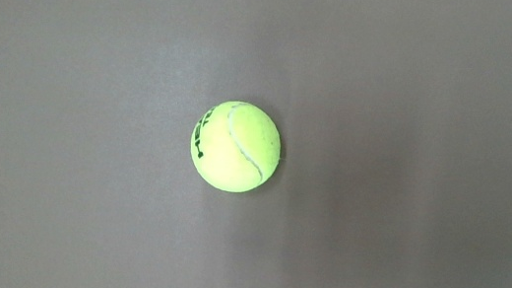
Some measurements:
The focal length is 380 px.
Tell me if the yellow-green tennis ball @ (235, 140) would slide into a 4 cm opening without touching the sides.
no
